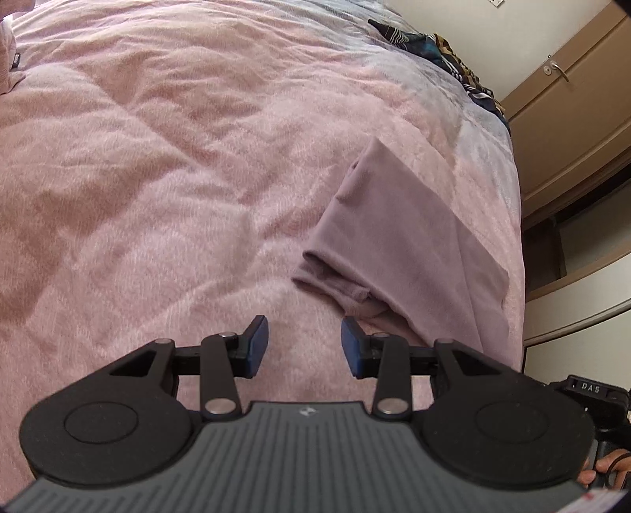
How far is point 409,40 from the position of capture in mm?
639

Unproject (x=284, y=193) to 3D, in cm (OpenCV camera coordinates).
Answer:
(-2.0, -5.3, 25.7)

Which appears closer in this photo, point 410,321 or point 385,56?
point 410,321

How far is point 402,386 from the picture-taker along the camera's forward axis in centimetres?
6.9

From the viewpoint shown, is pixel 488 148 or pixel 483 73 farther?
pixel 483 73

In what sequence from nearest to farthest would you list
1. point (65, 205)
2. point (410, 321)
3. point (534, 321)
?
point (65, 205) → point (410, 321) → point (534, 321)

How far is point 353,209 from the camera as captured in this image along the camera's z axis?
254 mm

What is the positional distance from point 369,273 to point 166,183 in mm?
178

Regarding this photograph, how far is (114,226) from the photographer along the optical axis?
180mm

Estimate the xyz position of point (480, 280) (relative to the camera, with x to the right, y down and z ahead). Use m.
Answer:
(0.191, 0.030, 0.286)

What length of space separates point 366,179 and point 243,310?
0.162 meters

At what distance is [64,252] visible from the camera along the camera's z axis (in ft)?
0.505

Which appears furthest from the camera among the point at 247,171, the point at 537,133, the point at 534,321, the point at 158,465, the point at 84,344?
the point at 537,133

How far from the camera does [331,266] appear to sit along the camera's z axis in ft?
0.716

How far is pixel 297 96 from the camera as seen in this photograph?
32.7 centimetres

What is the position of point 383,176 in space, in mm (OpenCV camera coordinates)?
(72, -73, 270)

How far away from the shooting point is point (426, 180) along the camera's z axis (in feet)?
1.081

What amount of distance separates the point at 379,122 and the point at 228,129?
20.0cm

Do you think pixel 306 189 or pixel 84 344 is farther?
pixel 306 189

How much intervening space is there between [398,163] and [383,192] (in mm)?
38

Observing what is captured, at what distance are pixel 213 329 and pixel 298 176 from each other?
16.4 cm

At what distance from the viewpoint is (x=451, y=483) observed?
0.119ft

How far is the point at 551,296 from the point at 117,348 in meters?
1.674
